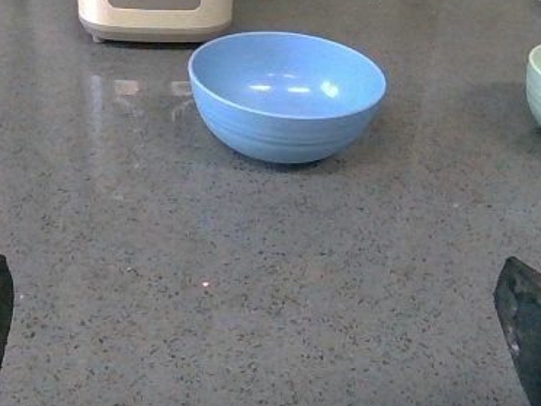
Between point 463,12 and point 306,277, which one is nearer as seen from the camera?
point 306,277

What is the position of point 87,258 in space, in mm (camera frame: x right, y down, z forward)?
(-99, 30, 307)

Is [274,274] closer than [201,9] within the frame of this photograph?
Yes

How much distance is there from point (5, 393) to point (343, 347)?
6.02 inches

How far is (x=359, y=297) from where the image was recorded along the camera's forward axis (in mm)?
312

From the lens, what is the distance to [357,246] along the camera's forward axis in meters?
0.344

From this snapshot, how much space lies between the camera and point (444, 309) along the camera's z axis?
0.314 metres

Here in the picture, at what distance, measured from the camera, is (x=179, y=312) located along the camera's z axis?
287 millimetres

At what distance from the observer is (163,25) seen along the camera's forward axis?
51.8 cm

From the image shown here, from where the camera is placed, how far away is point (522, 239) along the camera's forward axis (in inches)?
14.55

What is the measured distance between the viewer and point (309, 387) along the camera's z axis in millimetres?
264

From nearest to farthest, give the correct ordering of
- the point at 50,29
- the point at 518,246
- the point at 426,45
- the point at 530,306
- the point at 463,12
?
the point at 530,306 → the point at 518,246 → the point at 50,29 → the point at 426,45 → the point at 463,12

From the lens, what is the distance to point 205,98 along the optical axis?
1.197ft

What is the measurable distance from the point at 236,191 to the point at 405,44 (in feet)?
1.095

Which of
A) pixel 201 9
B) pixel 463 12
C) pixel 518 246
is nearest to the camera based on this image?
pixel 518 246

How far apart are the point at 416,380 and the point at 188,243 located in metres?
0.134

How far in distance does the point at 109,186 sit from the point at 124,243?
0.056 meters

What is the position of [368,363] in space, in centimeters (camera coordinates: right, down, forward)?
(4.4, 7.2, 27.9)

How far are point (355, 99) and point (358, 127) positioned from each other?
0.058 m

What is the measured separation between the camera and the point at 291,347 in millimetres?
280

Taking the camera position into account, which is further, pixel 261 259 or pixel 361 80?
pixel 361 80

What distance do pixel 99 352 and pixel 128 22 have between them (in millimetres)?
346

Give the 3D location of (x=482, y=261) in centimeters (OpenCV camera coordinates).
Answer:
(11.8, 3.2, 34.9)
